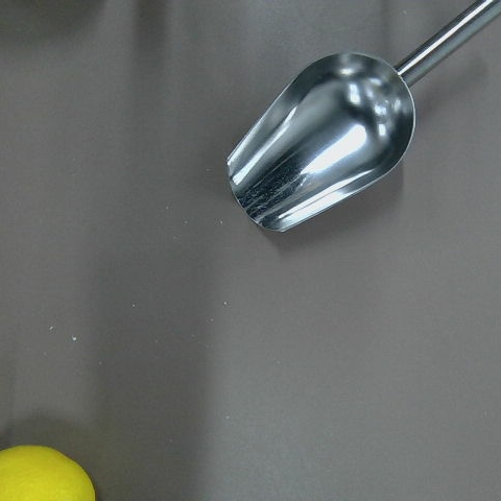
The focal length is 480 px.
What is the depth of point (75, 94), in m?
0.38
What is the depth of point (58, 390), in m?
0.37
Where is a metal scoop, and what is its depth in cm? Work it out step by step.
Location: (326, 141)
Edges: (328, 57), (411, 140)
Apparent size = sqrt((411 - 328)^2 + (140 - 57)^2) = 117 px
Actual size: about 8.5 cm
Depth = focal length * actual size / apparent size = 480 * 8.5 / 117 = 34.9 cm
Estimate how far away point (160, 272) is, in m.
0.38
